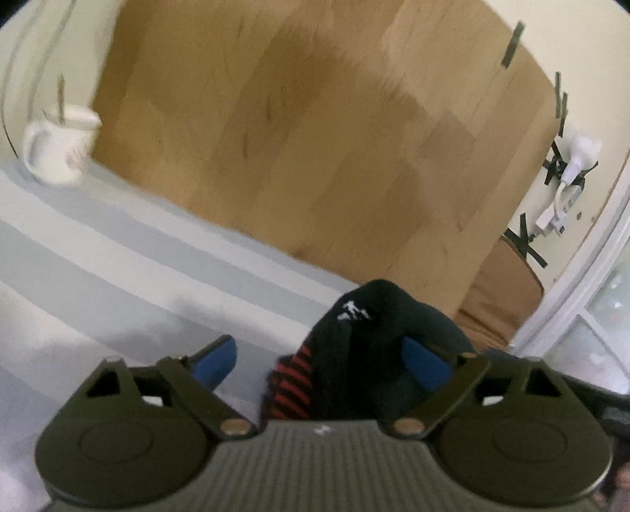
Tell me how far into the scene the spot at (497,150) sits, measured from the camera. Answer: Somewhere near 41.3 cm.
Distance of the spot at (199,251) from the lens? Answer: About 32.2 cm.
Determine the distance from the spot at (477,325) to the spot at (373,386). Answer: The distance is about 57.0 cm.
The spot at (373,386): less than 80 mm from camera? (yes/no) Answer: No.
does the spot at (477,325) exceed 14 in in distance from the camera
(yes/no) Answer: Yes.
